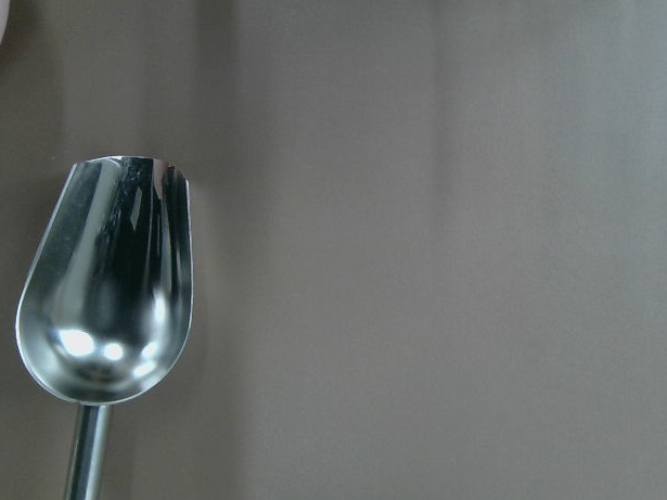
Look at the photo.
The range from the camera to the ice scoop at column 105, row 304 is 11.5 in.
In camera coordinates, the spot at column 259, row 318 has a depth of 13.0 in.
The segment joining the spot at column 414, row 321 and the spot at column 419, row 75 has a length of 6.4 in.
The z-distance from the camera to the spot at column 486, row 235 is 13.1 in.
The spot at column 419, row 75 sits 12.8 in from the camera.
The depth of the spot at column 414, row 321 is 13.1 in.
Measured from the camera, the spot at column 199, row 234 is 12.9 in away.
